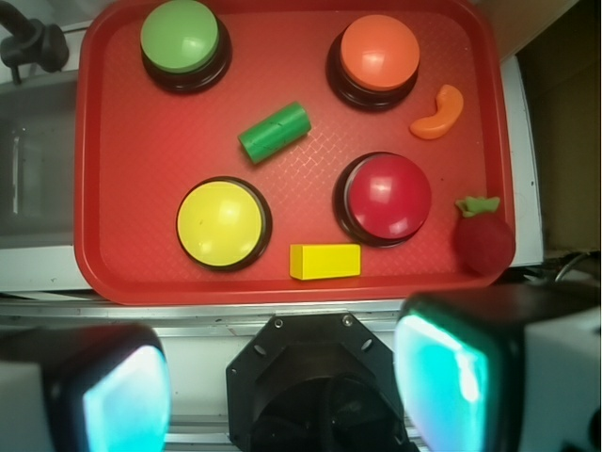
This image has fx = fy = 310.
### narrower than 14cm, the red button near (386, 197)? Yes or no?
yes

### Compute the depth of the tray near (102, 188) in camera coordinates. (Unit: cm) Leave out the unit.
29.0

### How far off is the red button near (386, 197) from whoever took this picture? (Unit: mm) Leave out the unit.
254

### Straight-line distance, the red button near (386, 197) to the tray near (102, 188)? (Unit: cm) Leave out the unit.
26.0

